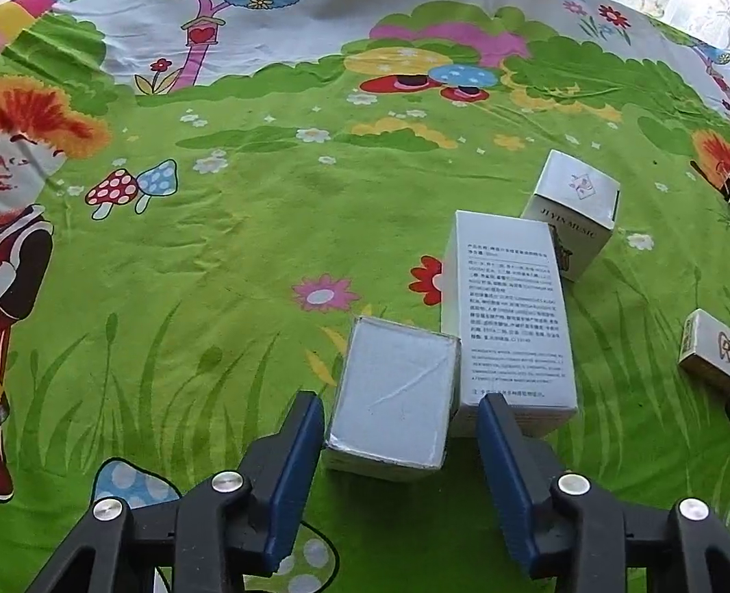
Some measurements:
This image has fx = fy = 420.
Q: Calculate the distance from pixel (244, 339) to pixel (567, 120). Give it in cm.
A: Pixel (244, 339) and pixel (567, 120) sit about 27.3 cm from each other.
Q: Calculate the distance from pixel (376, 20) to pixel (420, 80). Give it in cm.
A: Pixel (376, 20) and pixel (420, 80) sit about 11.2 cm from each other.
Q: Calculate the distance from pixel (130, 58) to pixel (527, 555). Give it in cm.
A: Pixel (130, 58) and pixel (527, 555) sit about 40.1 cm from each other.
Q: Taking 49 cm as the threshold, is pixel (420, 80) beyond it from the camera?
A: No
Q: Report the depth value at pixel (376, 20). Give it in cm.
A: The distance between the lens and pixel (376, 20) is 33.6 cm.
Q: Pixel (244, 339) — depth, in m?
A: Along the camera's viewing axis, pixel (244, 339) is 0.170 m out.
